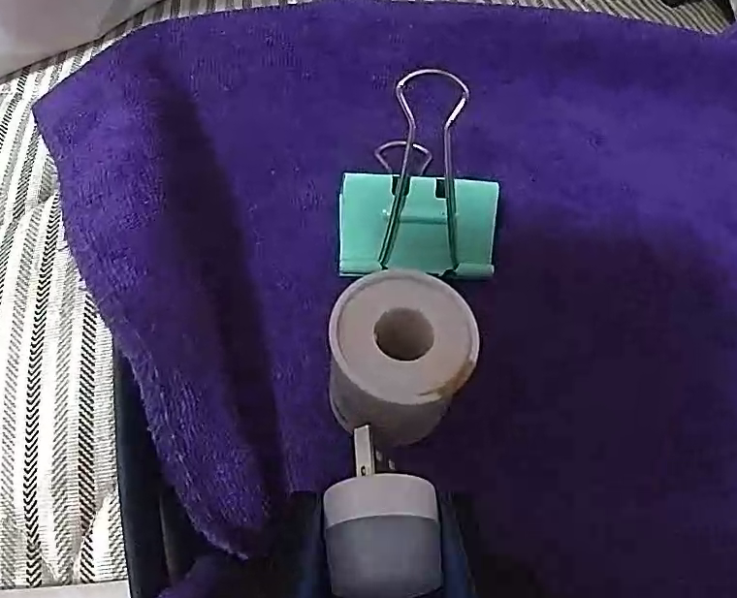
[request] farther from camera: the point at x=447, y=297 than the point at x=716, y=412?
[reply] No.
[request] Length of the straight line joining the point at x=496, y=357 and the point at x=82, y=518?
[reply] 4.4 inches.
[request] camera to the point at x=95, y=408 distance pls
[reply] 5.4 inches.
[request] Checking: how far is the point at x=82, y=518 from my camera right now?
[reply] 4.9 inches.
[request] Estimate the distance from the camera to the point at x=496, y=357.
[reply] 5.9 inches.
[request] Please tell me whether the point at x=529, y=532 or the point at x=80, y=311 is farther from the camera.
[reply] The point at x=80, y=311.
[request] Now find how far the point at x=716, y=412 is from the point at x=529, y=532.
[reply] 2.7 inches.
[request] Measure the point at x=447, y=297 to the point at x=80, y=311, straight line.
[reply] 4.0 inches.
